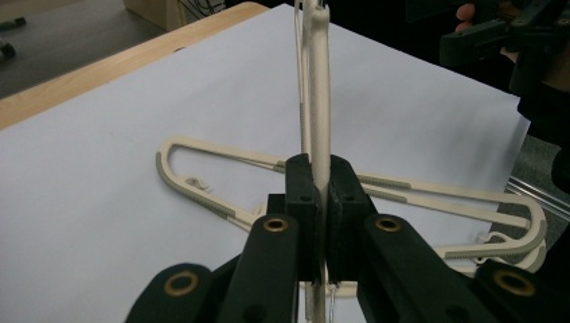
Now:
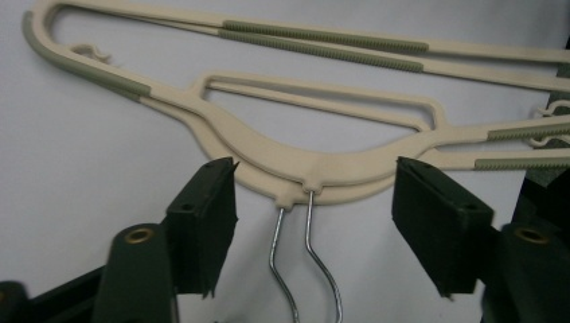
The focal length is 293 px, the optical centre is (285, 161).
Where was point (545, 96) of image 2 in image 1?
[488, 226]
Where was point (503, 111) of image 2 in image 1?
[459, 236]
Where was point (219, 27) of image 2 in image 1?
[274, 165]
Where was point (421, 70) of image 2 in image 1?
[406, 202]
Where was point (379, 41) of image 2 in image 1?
[379, 179]
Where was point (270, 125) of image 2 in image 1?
hidden
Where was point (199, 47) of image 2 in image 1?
[261, 179]
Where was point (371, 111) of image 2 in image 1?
hidden
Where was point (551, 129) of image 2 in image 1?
[487, 253]
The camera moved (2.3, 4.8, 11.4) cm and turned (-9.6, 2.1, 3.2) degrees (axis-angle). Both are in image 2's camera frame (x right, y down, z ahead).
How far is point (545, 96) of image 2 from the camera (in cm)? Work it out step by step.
Match in image 1: (488, 226)
Lens distortion: small
Corrected for the turn = (488, 226) rotated by (9.6, -2.1, -3.2) degrees = (471, 164)
Parallax in x = 471 - 545 = -74 px
Pixels from centre = 471 - 285 = 186 px
Depth = (focal length * move right - pixels from centre * move ahead) / parallax = (293 * 2.3 - 186 * 11.4) / (-74) = (673.9 - 2120.4) / (-74) = -1446.5 / (-74) = 19.5 cm
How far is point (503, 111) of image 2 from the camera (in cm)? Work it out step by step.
Match in image 1: (459, 236)
Lens distortion: small
Corrected for the turn = (459, 236) rotated by (9.6, -2.1, -3.2) degrees = (443, 175)
Parallax in y = 175 - 111 = 64 px
Pixels from centre = 175 - 161 = 14 px
Depth = (focal length * move down - pixels from centre * move ahead) / parallax = (293 * 4.8 - 14 * 11.4) / 64 = (1406.4 - 159.6) / 64 = 1246.8 / 64 = 19.5 cm
